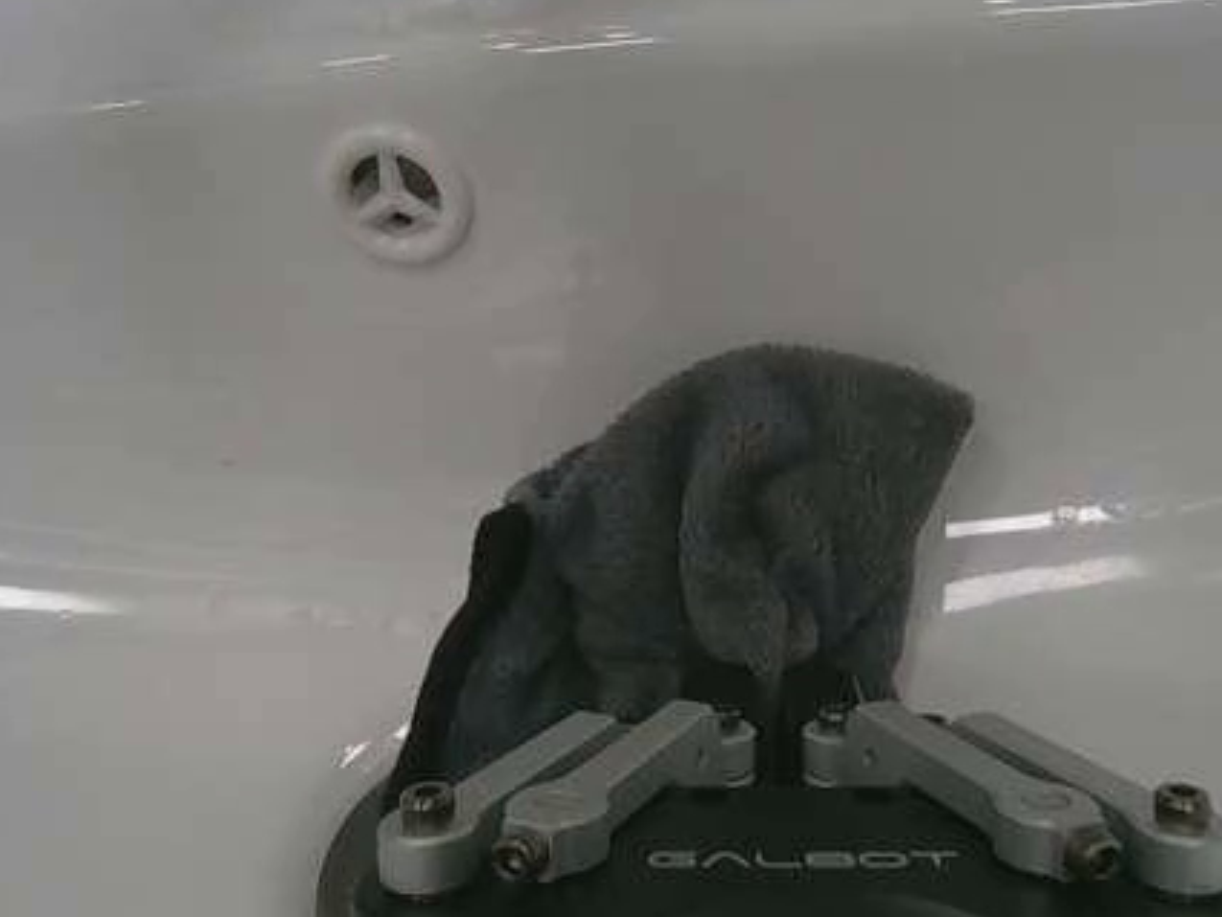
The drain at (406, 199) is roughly 2.7 cm across.
